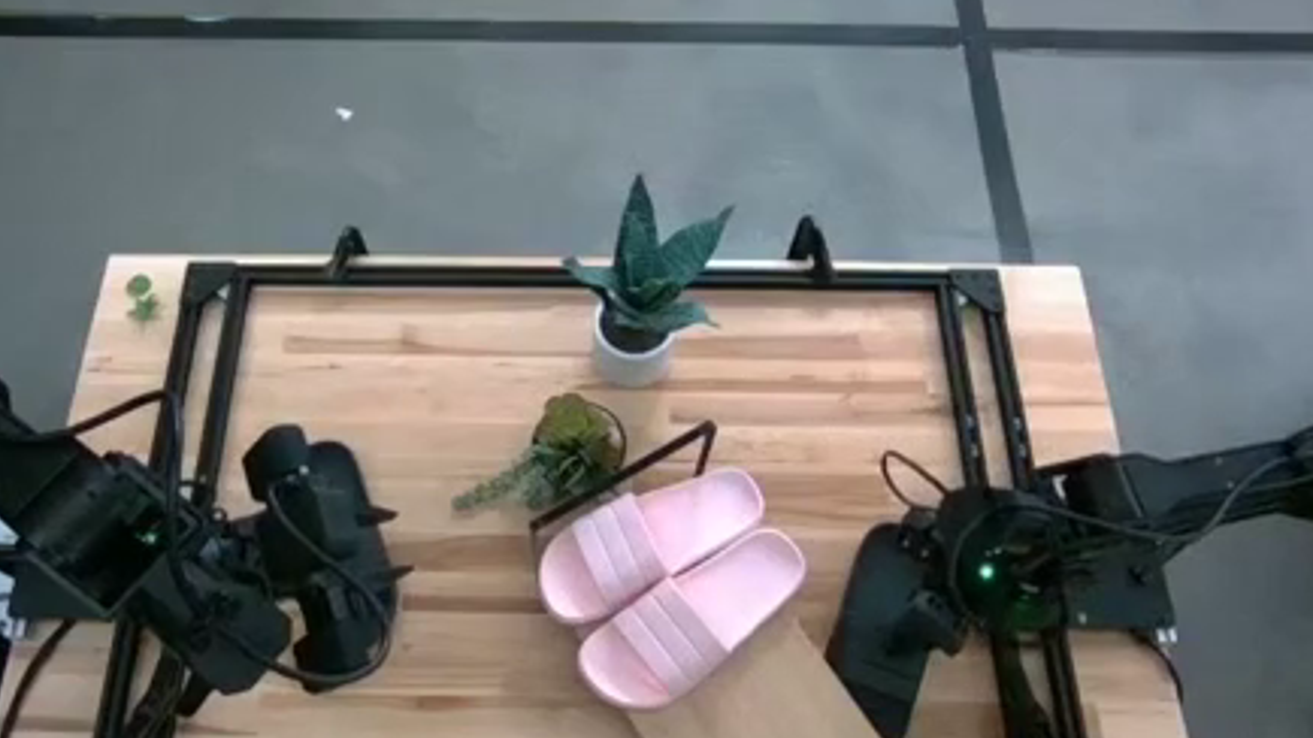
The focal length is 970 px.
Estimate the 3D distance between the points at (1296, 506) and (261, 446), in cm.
89.6
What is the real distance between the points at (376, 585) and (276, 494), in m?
0.12
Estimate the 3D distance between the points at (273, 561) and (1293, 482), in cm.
81.5
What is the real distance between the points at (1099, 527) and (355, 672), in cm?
61.6
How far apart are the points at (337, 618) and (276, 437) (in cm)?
13.8
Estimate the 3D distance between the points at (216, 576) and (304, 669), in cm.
13.2
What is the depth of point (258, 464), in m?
0.70
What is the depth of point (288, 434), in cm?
69.7
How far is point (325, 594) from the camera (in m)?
0.67
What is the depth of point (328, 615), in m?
0.67
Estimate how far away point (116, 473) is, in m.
0.56
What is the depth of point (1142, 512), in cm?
79.5
